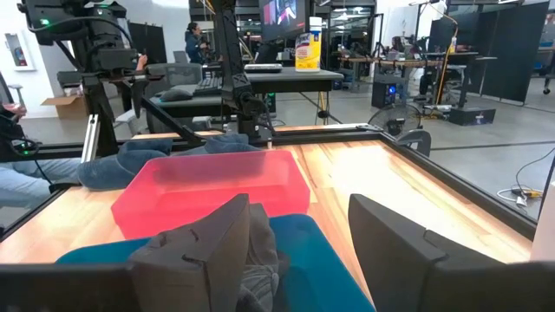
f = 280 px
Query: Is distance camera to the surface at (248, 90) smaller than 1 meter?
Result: Yes.
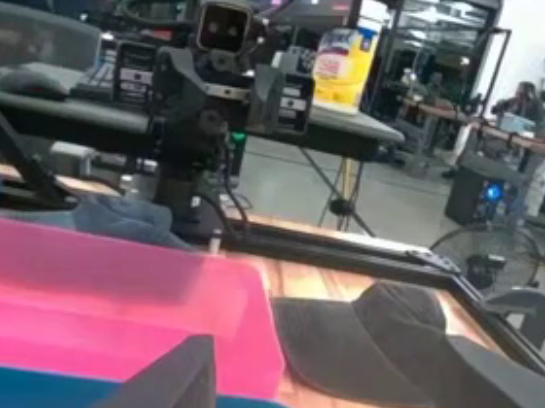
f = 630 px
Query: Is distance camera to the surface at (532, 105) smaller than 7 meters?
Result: Yes.
